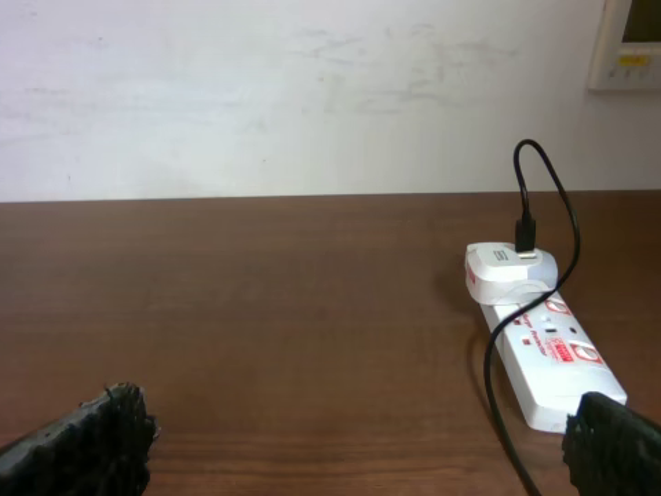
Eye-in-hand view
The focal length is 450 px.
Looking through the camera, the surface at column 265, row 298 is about 42.1 cm away.
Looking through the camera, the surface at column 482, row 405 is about 30.0 cm away.
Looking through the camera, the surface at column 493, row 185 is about 61.5 cm away.
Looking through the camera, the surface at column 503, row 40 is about 52.2 cm away.
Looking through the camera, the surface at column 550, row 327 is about 32.6 cm away.
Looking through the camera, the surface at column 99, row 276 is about 46.9 cm away.
